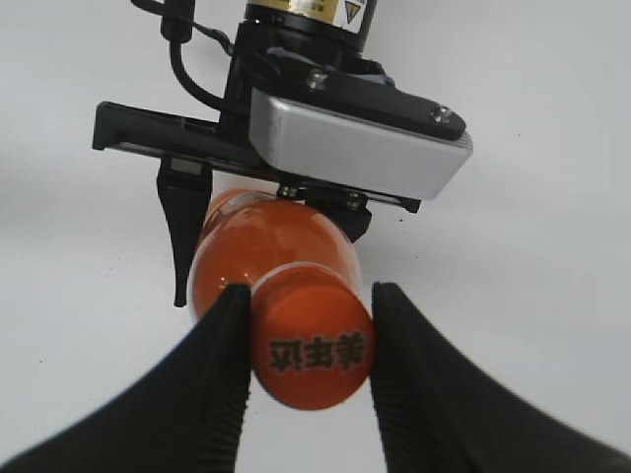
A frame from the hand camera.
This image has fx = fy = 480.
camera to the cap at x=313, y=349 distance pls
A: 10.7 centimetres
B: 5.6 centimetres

A

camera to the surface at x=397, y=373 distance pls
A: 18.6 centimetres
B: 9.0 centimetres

B

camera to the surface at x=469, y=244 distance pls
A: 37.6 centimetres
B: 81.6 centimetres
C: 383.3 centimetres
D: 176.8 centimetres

A

